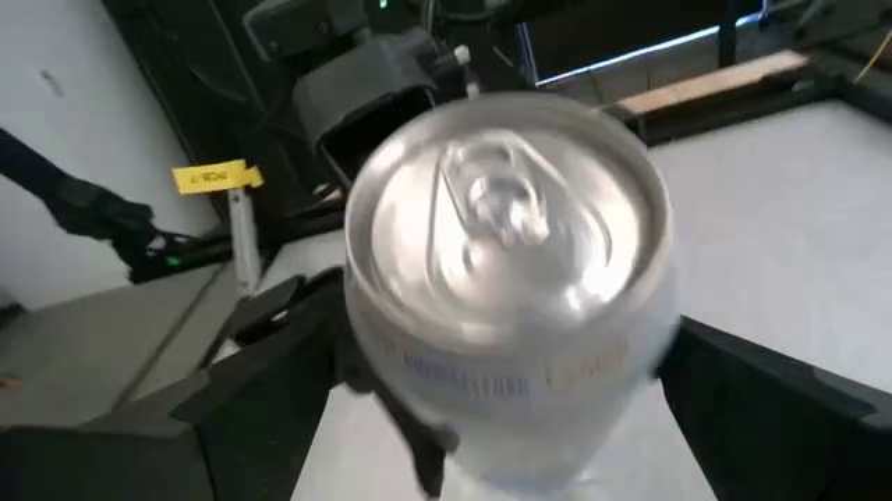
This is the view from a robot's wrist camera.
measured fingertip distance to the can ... 3cm
